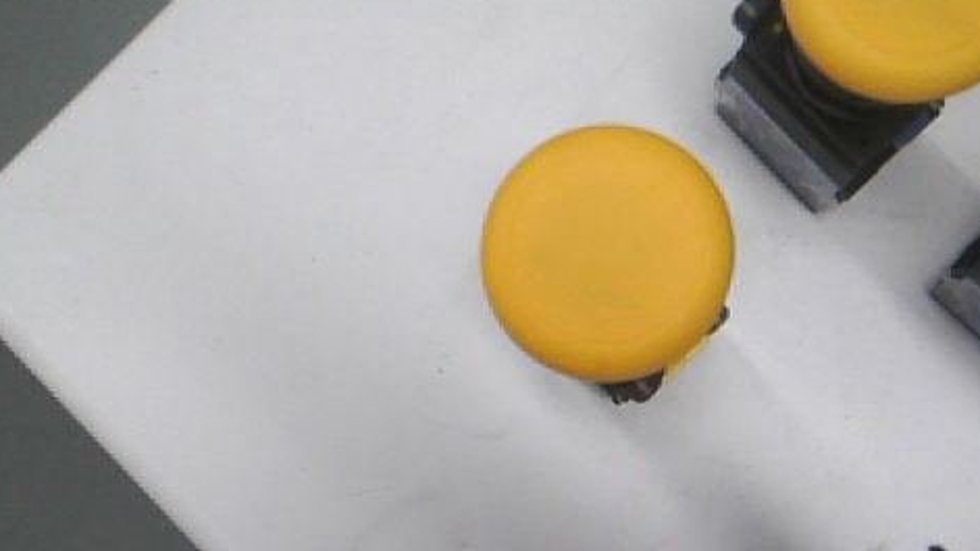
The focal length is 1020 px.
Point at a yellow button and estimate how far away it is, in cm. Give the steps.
Pixel: (608, 248)
Edges: (608, 127), (608, 381)
Span in the image = 381 - 127 = 254 px
Real span ~ 3.7 cm
Depth = focal length * real span / span in the image = 1020 * 3.7 / 254 = 14.9 cm
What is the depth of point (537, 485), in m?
0.22
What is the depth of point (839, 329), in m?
0.22
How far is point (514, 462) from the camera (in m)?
0.22
